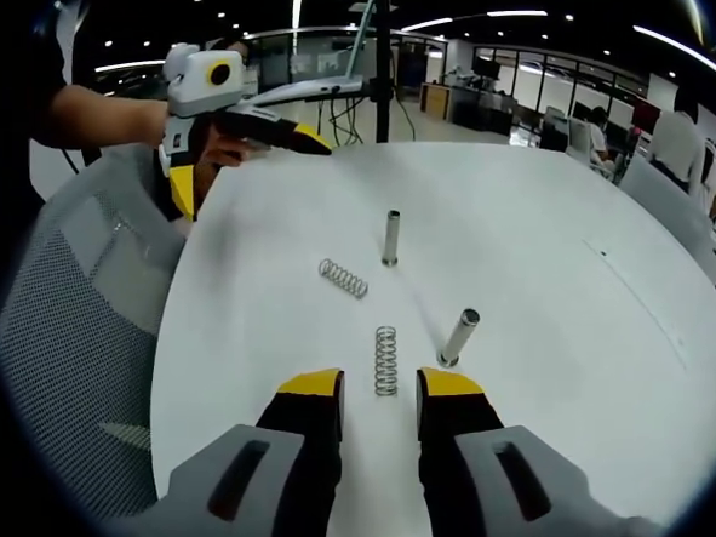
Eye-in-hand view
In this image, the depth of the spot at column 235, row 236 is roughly 0.302 m.
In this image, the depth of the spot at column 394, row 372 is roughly 0.174 m.
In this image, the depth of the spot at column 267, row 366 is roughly 0.178 m.
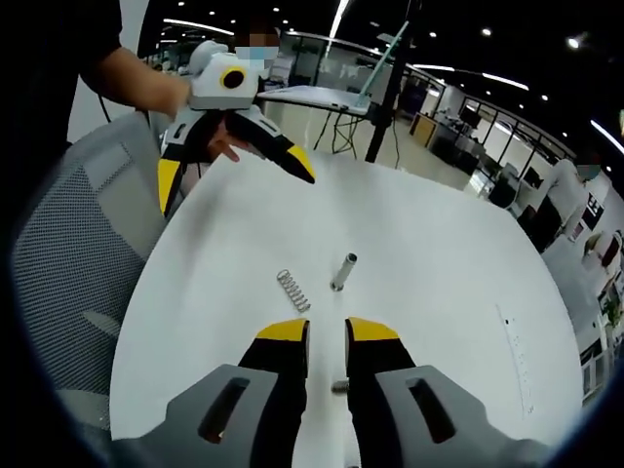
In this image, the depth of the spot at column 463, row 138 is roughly 3.701 m.
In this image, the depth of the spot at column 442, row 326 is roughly 0.226 m.
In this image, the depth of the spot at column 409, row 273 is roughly 0.286 m.
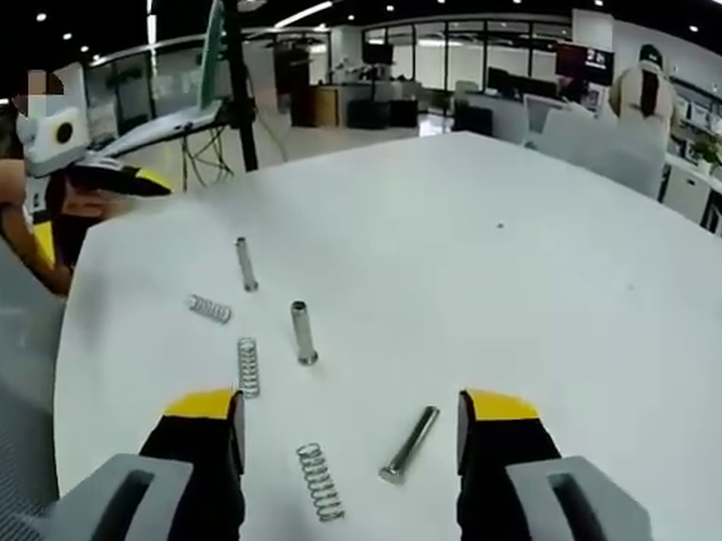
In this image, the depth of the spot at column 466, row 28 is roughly 4.324 m.
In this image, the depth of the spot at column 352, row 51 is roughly 5.262 m.
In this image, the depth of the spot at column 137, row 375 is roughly 0.213 m.
